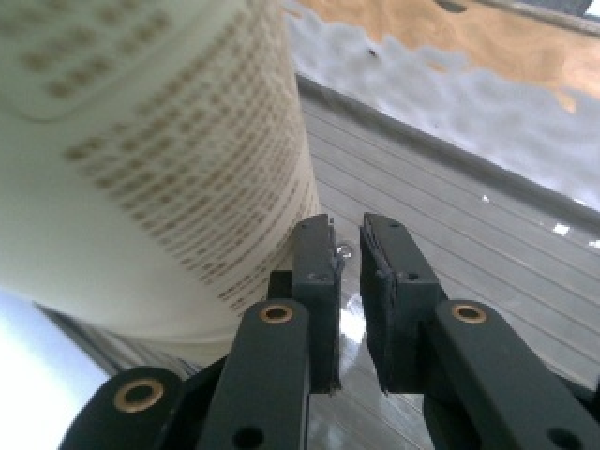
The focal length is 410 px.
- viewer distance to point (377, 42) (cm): 17.2
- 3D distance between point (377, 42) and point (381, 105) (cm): 3.6
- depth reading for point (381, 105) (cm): 20.3
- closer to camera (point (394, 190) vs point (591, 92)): point (591, 92)
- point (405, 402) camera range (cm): 14.6
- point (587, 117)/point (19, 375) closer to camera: point (587, 117)
